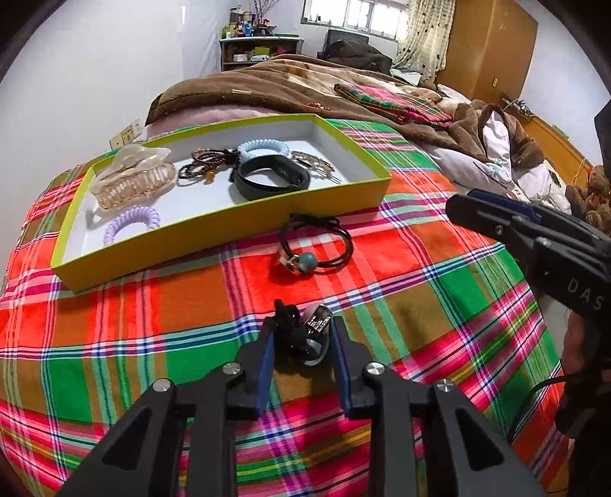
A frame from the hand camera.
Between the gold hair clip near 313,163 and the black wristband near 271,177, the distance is 5.2 centimeters.
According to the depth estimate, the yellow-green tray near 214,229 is 14.1 centimeters from the camera.
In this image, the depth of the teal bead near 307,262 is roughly 14.5 centimeters.
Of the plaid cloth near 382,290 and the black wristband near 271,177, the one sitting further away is the black wristband.
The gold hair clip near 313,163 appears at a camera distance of 22.7 centimeters.
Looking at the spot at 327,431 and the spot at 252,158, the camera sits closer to the spot at 327,431.
